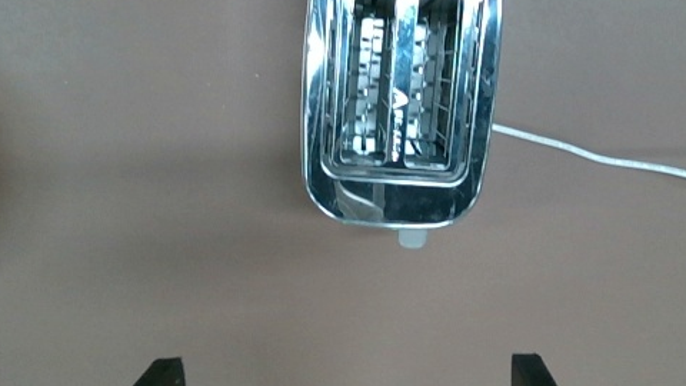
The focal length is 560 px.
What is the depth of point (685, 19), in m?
0.616
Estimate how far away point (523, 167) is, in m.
0.638
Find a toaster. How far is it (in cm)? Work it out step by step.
Pixel: (403, 83)
Opposite edges: (303, 63), (497, 80)
Size in the image = sqrt((497 - 303)**2 + (80 - 63)**2) = 195 px
True size ~ 15.3 cm
Depth = focal length * true size / size in the image = 560 * 15.3 / 195 = 43.9 cm
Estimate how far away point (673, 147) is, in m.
0.642
